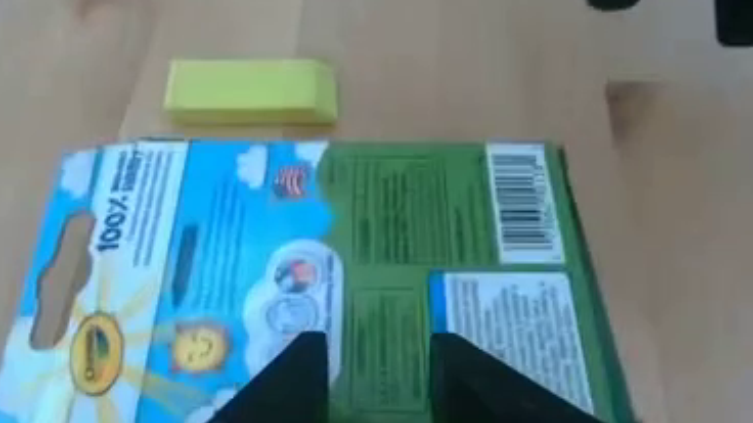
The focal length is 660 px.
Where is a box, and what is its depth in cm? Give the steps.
Location: (226, 244)
Opposite edges: (18, 307), (601, 313)
Size in pixels = √((601 − 18)² + (313 − 307)²) = 583 px
True size ≈ 11.3 cm
Depth = focal length × true size ÷ size in pixels = 660 × 11.3 ÷ 583 = 12.8 cm
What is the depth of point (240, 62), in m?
0.20
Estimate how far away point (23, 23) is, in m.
0.22
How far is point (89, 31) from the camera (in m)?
0.21
